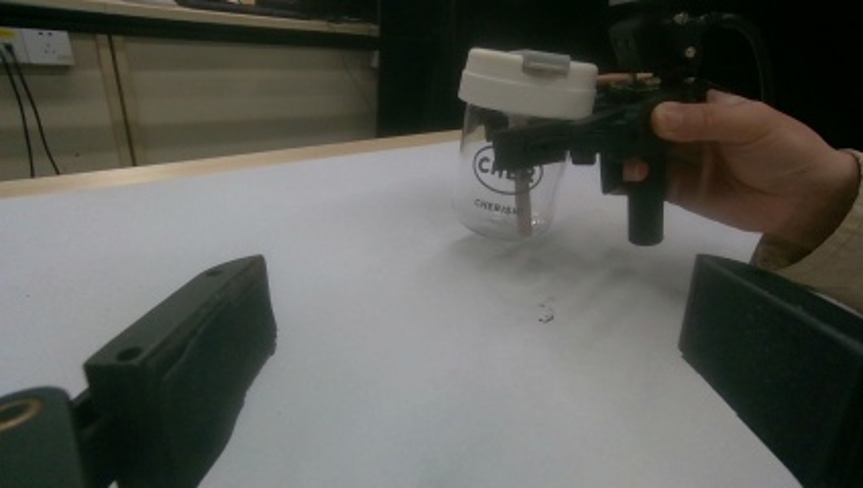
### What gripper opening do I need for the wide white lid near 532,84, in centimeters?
3.3

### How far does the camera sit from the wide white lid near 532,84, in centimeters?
24.2

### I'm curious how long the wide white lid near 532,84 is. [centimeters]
7.7

